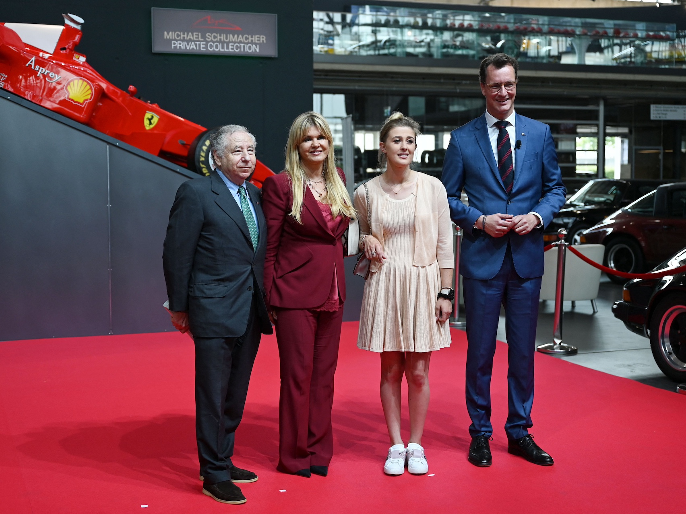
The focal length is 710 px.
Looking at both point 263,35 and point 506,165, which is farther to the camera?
point 263,35

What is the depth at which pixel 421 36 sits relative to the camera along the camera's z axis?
19.0 m

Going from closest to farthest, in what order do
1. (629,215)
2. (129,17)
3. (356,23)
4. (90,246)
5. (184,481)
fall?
1. (184,481)
2. (90,246)
3. (129,17)
4. (629,215)
5. (356,23)

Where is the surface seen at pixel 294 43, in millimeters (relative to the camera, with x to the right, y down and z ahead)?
(-600, -2626, 8686)

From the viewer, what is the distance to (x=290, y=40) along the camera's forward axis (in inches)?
342

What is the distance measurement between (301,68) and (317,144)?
5909mm

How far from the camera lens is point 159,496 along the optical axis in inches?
118

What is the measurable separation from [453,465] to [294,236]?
4.37ft

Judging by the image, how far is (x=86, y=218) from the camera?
6436mm

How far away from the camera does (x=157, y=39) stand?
8.20 m

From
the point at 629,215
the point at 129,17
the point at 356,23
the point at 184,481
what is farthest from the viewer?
the point at 356,23

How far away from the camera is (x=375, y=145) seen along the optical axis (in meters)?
21.2

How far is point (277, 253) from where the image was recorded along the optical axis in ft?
10.6

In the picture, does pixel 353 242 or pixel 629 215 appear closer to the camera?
pixel 353 242

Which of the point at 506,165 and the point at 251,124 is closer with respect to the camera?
the point at 506,165

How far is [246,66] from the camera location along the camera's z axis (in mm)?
8630

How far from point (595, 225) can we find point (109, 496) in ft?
35.7

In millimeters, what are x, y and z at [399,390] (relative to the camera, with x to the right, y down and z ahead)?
(277, 649, 3442)

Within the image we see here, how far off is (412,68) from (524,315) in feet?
53.9

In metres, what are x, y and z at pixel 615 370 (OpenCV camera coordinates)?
(2.08, 0.87, 5.41)

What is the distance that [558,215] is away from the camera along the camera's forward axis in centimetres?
1261

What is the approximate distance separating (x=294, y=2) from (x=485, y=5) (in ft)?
49.9

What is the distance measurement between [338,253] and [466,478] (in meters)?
1.18
